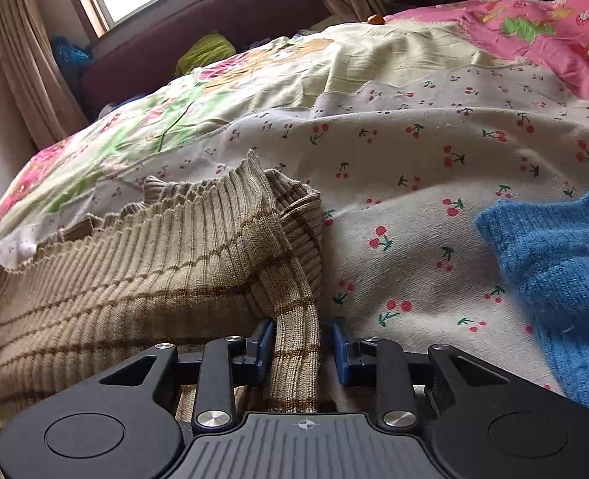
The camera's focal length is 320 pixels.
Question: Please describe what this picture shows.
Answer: A black gripper is positioned at a beige ribbed knit with brown stripes, which lies on printed bedding near a blue piece of fabric, with a curtain and part of a window in the background.

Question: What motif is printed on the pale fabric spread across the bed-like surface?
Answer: The pale fabric is printed with small red cherries and green leaves.

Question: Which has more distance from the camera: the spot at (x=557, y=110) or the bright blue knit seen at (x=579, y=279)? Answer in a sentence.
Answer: Between the spot at (x=557, y=110) and the bright blue knit seen at (x=579, y=279), the one that lies farther from the camera is the spot at (x=557, y=110).

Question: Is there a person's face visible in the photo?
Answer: No, there is no face visible in the photo.

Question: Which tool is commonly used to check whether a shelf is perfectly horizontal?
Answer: A spirit level

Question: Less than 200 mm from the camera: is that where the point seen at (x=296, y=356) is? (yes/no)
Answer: Yes.

